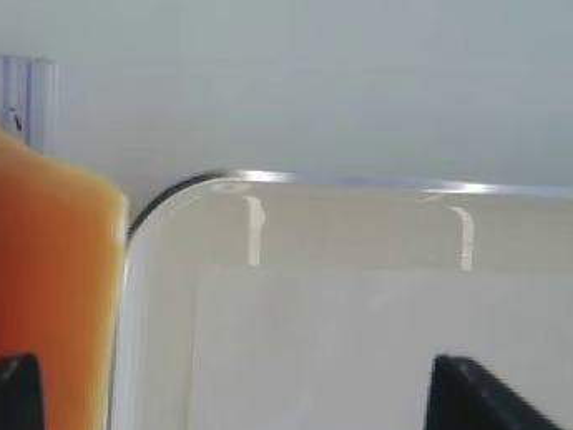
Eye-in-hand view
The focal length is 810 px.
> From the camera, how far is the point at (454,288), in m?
0.259
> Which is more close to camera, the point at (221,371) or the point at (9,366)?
point at (9,366)
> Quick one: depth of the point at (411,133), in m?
0.244
